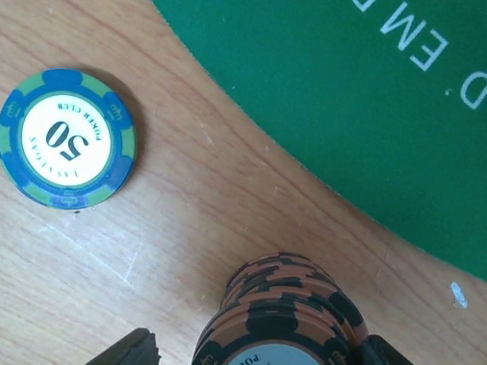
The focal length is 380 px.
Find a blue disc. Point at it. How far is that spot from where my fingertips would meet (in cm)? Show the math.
Where the fingertips would meet: pixel (260, 354), depth ~ 9.5 cm
Blue disc: pixel (64, 133), depth ~ 10.8 cm
Ahead = object depth - fingertip depth = 10.8 - 9.5 = 1.3 cm
Right of the fingertips ~ -5.6 cm
Down from the fingertips ~ -5.9 cm
Straight-line distance = sqrt(ahead**2 + right**2 + down**2) = sqrt(1.3**2 + (-5.6)**2 + (-5.9)**2) = 8.2 cm
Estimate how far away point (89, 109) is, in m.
0.107
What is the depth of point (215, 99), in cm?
11.3
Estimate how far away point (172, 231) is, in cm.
12.0
